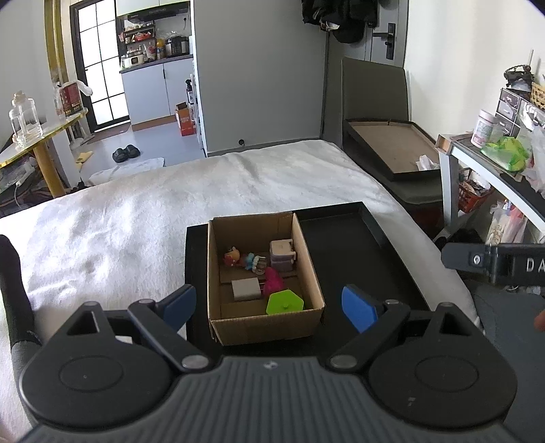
Question: Locate the white bed cover and estimate the distance from the camera (cm). If something is missing from the image, reply "unknown".
Answer: <136, 221>, 60.6 centimetres

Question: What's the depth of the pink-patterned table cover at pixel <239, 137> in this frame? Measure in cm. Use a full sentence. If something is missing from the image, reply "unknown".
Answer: unknown

Question: Pixel <284, 239> is how far from the camera? Measure in cm. Use a full sentence.
Answer: Looking through the camera, pixel <284, 239> is about 48.2 centimetres away.

Question: At which pixel can you see a pink toy, and how far away, in cm? If something is missing from the image, reply "unknown".
Answer: <273, 279>, 41.1 centimetres

Question: Along the viewing direction, how far away is the grey block at pixel <245, 288>? Measure in cm. Use a full sentence. If something is missing from the image, reply "unknown".
Answer: As far as I can tell, the grey block at pixel <245, 288> is 41.7 centimetres from the camera.

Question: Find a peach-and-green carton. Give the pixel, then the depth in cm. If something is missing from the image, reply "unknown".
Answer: unknown

